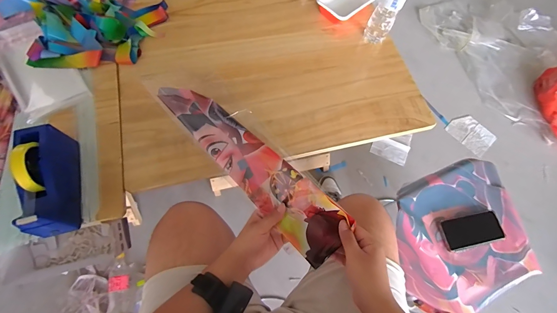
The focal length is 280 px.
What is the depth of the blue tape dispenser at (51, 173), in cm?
56.4
